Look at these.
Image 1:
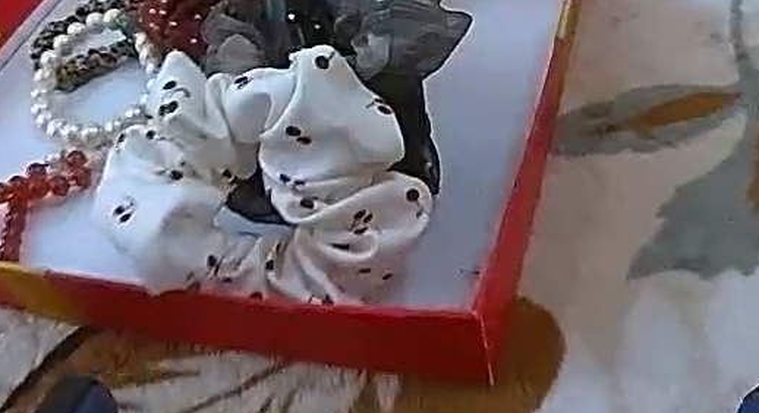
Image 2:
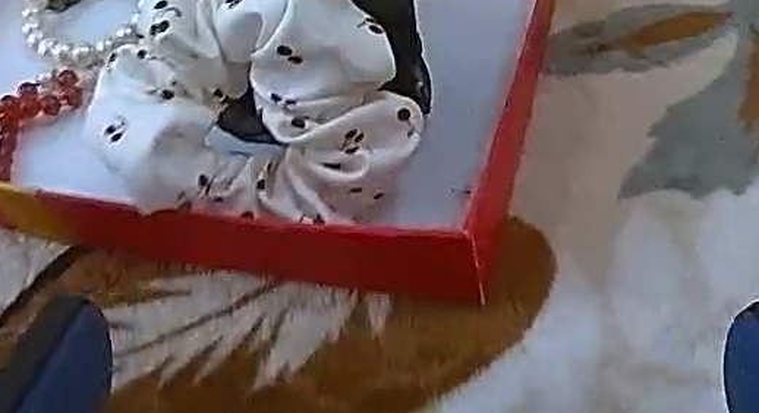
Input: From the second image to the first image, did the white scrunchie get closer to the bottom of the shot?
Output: yes
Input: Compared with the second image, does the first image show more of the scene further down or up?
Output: up
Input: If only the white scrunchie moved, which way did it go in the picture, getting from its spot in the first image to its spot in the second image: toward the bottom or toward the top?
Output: toward the top
